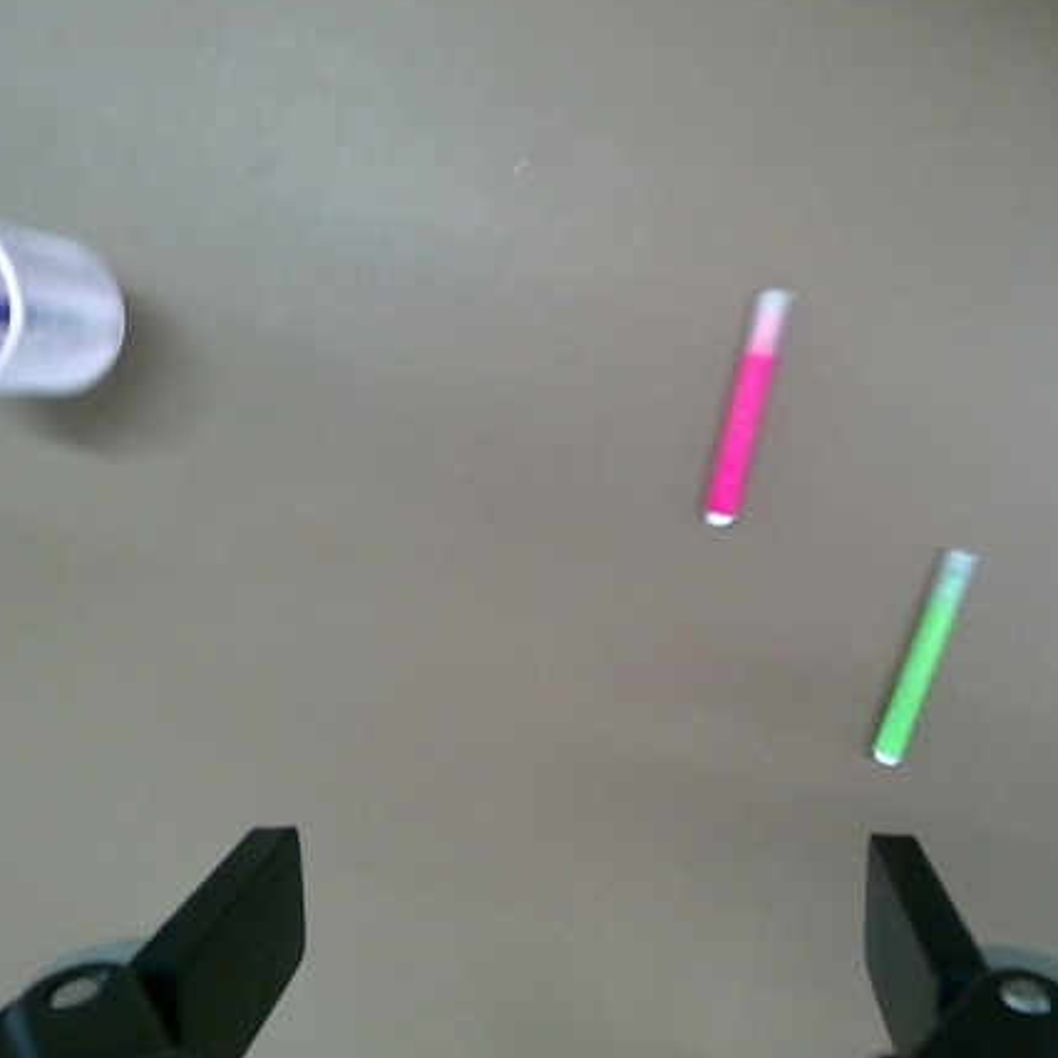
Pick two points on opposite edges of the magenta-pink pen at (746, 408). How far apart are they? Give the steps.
Physical size: about 13.5 cm
Opposite edges: (718, 524), (777, 288)
Size in the image = sqrt((777 - 718)^2 + (524 - 288)^2) = 243 px
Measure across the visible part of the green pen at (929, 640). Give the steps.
Physical size: about 13.3 cm
Opposite edges: (883, 763), (963, 552)
Size in the image = sqrt((963 - 883)^2 + (763 - 552)^2) = 226 px
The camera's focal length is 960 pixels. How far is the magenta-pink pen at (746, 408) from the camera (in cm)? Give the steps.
Distance from the camera = focal length * physical size / size in the image = 960 * 13.5 / 243 = 53.3 cm
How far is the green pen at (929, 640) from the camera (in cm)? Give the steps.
Distance from the camera = focal length * physical size / size in the image = 960 * 13.3 / 226 = 56.5 cm
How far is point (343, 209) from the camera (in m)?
0.524
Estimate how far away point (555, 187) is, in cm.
52.5
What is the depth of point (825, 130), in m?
0.525
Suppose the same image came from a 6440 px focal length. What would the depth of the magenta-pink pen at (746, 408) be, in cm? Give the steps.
Distance from the camera = focal length * physical size / size in the image = 6440 * 13.5 / 243 = 357.8 cm
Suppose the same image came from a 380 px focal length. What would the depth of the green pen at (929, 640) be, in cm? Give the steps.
Distance from the camera = focal length * physical size / size in the image = 380 * 13.3 / 226 = 22.4 cm
